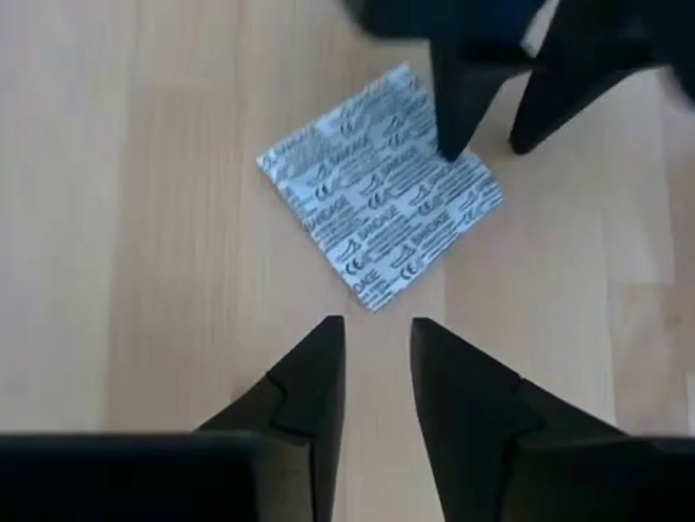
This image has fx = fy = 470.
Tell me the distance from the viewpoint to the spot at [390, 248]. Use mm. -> Around 213 mm.
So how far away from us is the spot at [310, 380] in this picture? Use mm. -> Around 72 mm.
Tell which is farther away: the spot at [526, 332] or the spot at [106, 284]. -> The spot at [526, 332].
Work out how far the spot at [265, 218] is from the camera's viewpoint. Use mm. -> Around 200 mm.
